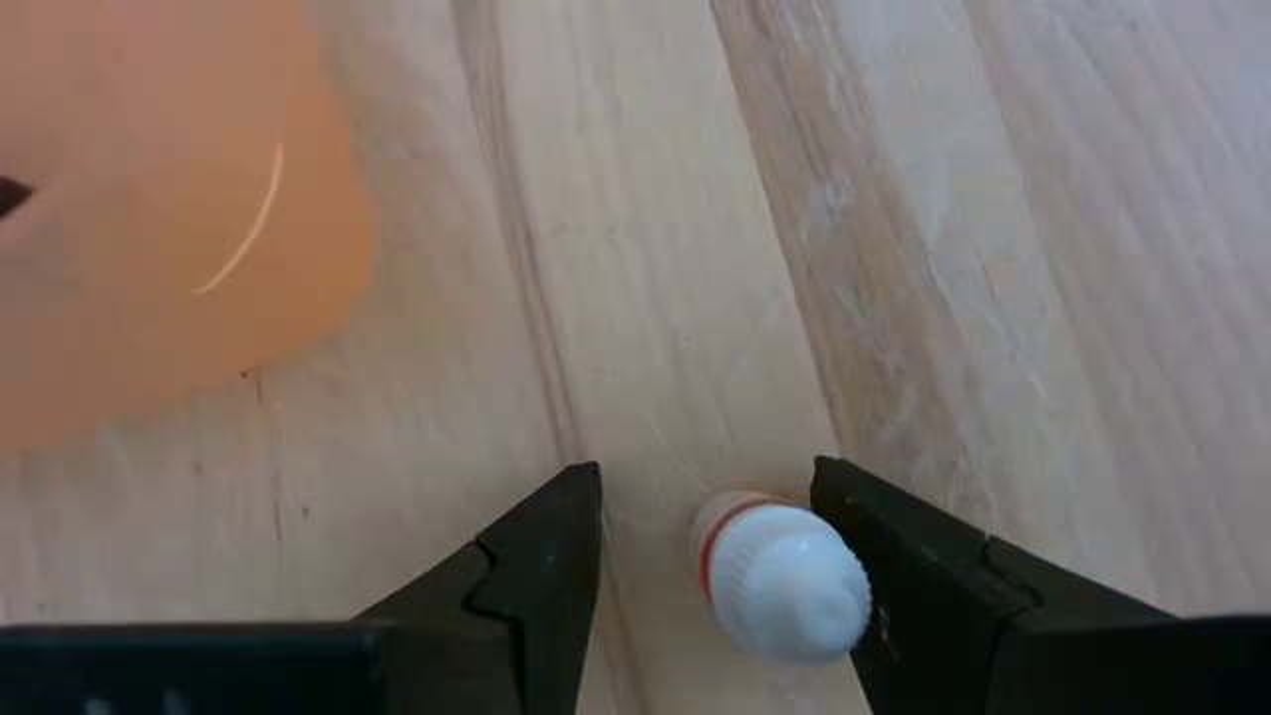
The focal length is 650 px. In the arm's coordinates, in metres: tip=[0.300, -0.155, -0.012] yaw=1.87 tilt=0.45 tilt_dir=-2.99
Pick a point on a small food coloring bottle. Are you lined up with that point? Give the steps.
Small food coloring bottle: at (779, 578)
Spot straight below the gripper: (700, 476)
Offset right in the picture ≈ 0.002 m
Offset up in the picture ≈ -0.009 m
Picture right, in the arm's axes = (cos(yaw), sin(yaw)) = (cos(1.87), sin(1.87)) = (-0.295, 0.956)
Picture up, in the arm's axes = (-sin(yaw), cos(yaw)) = (-0.956, -0.295)
Move = offset right × picture right + offset up × picture up = 0.002 × (-0.295, 0.956) + (-0.009) × (-0.956, -0.295) = (0.008, 0.005) m
Target = tip + move = (0.300, -0.155) + (0.008, 0.005) = (0.308, -0.150) m
Distance to move = √(0.008² + 0.005²) = 0.009 m
Lined up (within 0.02 m)? 0.009 < 0.02, so yes
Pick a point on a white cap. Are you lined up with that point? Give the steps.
White cap: at (815, 594)
Spot straight below the gripper: (700, 476)
Offset right in the picture ≈ 0.005 m
Offset up in the picture ≈ -0.010 m
Picture right, in the arm's axes = (cos(yaw), sin(yaw)) = (cos(1.87), sin(1.87)) = (-0.295, 0.956)
Picture up, in the arm's axes = (-sin(yaw), cos(yaw)) = (-0.956, -0.295)
Move = offset right × picture right + offset up × picture up = 0.005 × (-0.295, 0.956) + (-0.010) × (-0.956, -0.295) = (0.008, 0.008) m
Target = tip + move = (0.300, -0.155) + (0.008, 0.008) = (0.308, -0.147) m
Distance to move = √(0.008² + 0.008²) = 0.011 m
Lined up (within 0.02 m)? 0.011 < 0.02, so yes
